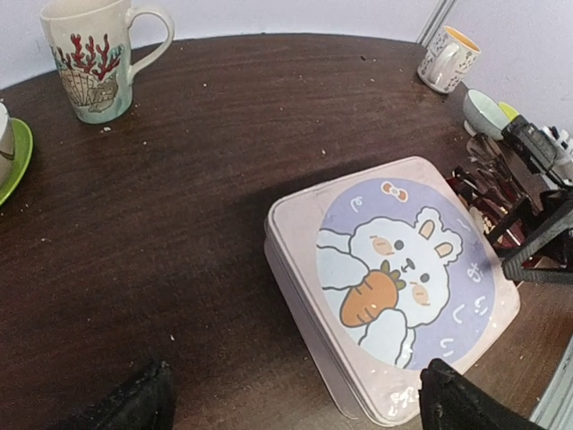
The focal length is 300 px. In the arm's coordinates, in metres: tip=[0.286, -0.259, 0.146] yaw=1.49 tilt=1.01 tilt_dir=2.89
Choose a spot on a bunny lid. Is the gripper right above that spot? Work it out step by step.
Bunny lid: at (398, 278)
Going straight down, the gripper lands at: (249, 385)
Gap right in the image ≈ 0.093 m
Gap up in the image ≈ 0.073 m
Image right, in the arm's axes = (cos(yaw), sin(yaw)) = (cos(1.49), sin(1.49)) = (0.081, 0.997)
Image up, in the arm's axes = (-sin(yaw), cos(yaw)) = (-0.997, 0.081)
Move = gap right × image right + gap up × image up = 0.093 × (0.081, 0.997) + 0.073 × (-0.997, 0.081) = (-0.065, 0.099) m
Target = tip + move = (0.286, -0.259) + (-0.065, 0.099) = (0.221, -0.160) m
Length of the move = √((-0.065)² + 0.099²) = 0.118 m
Lined up (within 0.02 m)? 0.118 ≥ 0.02, so no
